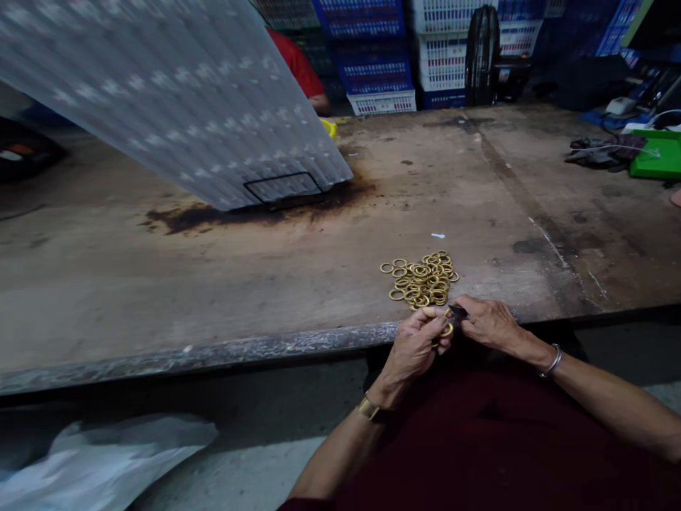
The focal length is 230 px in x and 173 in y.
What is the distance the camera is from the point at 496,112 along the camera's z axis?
74.6 cm

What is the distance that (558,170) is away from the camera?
18.23 inches

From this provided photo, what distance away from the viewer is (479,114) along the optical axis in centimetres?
77.6

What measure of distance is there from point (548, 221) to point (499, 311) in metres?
0.35

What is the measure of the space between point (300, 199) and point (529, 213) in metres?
0.62

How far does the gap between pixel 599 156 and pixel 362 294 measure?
0.79m

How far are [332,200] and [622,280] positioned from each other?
72.2 centimetres

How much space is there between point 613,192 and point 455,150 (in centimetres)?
49.8

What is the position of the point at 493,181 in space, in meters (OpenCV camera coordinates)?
(0.400, -0.278, 0.524)

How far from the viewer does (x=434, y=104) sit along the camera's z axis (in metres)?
1.85

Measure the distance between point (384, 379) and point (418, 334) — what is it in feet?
0.25

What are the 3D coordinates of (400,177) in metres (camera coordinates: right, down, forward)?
(0.164, -0.302, 0.657)

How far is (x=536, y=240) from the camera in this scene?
14.46 inches

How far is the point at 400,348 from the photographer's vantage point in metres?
0.28

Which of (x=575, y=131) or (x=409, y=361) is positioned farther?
(x=575, y=131)

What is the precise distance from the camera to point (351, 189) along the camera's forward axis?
693mm

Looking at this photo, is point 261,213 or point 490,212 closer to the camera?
point 490,212

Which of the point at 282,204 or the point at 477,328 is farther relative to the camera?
the point at 282,204

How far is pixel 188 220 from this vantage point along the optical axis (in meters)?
0.83

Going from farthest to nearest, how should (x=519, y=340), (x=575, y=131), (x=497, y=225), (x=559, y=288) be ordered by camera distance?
1. (x=575, y=131)
2. (x=497, y=225)
3. (x=559, y=288)
4. (x=519, y=340)

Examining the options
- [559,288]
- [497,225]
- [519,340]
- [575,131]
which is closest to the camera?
[519,340]

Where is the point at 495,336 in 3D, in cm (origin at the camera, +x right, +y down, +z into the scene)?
(18.5, 13.9, 23.8)

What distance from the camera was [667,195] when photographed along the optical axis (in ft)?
0.95
